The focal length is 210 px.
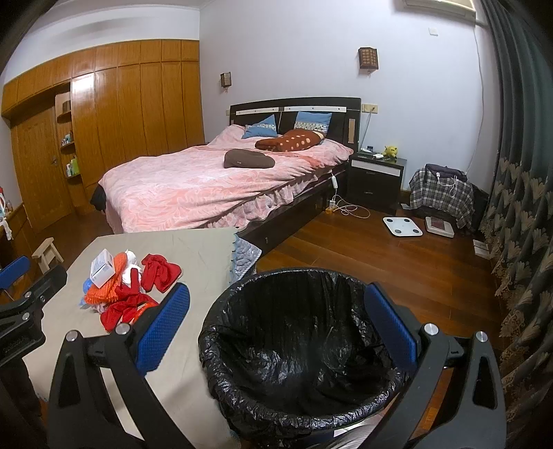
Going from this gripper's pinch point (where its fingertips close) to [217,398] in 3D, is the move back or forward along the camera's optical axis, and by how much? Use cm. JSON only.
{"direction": "forward", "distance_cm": 8.2}

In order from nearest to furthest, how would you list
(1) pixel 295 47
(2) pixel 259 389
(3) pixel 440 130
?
1. (2) pixel 259 389
2. (3) pixel 440 130
3. (1) pixel 295 47

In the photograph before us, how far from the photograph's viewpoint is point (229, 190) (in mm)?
1023

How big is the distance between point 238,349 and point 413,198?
6.188ft

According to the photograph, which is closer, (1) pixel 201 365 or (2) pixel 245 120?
(1) pixel 201 365

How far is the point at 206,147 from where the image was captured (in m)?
2.226

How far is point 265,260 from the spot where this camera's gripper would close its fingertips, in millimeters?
1172

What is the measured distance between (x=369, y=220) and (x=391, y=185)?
0.380 metres

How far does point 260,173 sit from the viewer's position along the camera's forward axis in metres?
1.180

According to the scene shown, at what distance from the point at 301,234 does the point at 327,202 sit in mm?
483

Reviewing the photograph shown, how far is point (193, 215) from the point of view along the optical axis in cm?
87.3

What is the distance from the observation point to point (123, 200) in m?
0.797

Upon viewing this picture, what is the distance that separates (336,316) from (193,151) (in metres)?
2.132

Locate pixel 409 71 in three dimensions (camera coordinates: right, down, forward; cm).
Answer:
(126.7, -148.7, 131.3)

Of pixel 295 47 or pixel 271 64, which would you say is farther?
pixel 271 64

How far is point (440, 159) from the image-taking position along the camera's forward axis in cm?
149.8

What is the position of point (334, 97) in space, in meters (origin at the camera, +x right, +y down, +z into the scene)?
(0.603, -1.380, 1.898)

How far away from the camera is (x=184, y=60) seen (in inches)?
100.81

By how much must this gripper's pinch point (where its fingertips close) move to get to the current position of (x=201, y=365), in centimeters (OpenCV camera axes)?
(-11.9, 17.9, 13.3)

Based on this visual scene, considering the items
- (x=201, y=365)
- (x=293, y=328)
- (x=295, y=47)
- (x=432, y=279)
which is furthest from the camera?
(x=295, y=47)

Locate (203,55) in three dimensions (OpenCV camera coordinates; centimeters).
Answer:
(-134.0, -309.4, 270.2)

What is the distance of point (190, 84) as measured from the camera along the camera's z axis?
288.3 centimetres

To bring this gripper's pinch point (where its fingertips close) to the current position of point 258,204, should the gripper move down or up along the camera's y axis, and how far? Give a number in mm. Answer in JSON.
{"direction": "up", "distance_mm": 160}

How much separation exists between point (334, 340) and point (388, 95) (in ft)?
7.083

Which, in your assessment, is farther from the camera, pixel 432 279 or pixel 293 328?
pixel 432 279

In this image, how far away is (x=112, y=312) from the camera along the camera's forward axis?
0.310 m

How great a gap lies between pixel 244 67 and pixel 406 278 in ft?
10.422
